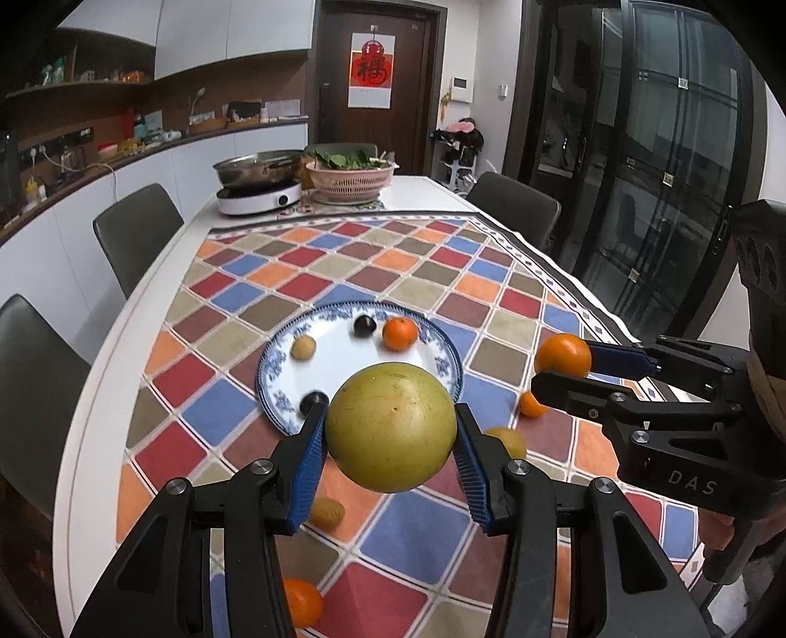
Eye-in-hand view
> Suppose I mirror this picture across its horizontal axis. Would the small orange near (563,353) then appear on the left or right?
Right
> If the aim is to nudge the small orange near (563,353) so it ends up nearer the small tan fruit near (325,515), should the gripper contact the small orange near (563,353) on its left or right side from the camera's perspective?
Right
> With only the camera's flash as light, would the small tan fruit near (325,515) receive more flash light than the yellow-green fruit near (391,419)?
No
